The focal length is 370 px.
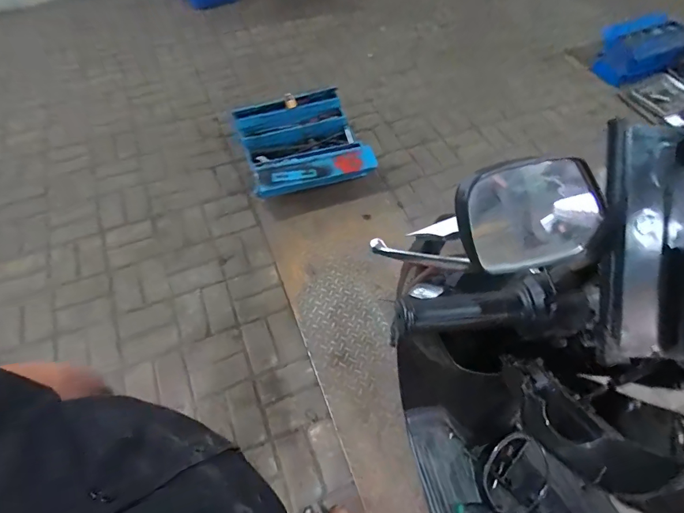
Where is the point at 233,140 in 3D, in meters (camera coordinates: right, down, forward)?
(-0.562, -0.604, 1.949)

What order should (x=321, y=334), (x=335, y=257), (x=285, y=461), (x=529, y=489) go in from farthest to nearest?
(x=335, y=257) → (x=321, y=334) → (x=285, y=461) → (x=529, y=489)

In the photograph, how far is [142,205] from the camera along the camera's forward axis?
66.80 inches

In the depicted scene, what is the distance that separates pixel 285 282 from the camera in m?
1.56

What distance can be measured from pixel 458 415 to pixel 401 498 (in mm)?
403

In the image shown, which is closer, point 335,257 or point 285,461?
point 285,461

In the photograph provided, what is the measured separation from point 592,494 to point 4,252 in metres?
2.12

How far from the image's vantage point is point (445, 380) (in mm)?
998

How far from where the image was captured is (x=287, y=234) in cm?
169.9

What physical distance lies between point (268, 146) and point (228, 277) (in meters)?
0.71

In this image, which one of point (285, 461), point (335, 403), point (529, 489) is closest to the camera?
point (529, 489)

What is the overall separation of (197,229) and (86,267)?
1.471 ft

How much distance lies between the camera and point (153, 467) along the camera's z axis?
0.834ft

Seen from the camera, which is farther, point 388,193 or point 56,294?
point 388,193

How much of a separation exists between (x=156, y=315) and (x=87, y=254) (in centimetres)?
38.5

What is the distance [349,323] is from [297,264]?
0.35m

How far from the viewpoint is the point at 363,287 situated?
1558mm

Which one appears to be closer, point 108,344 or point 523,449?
point 523,449

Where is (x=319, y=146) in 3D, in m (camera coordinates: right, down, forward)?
(-0.116, -0.564, 1.916)

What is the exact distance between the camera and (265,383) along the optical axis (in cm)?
134.7

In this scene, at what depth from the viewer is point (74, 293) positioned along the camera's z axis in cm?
145.4

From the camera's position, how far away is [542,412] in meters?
0.32

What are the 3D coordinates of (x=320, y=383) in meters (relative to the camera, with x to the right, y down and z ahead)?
(-0.078, 0.457, 1.354)
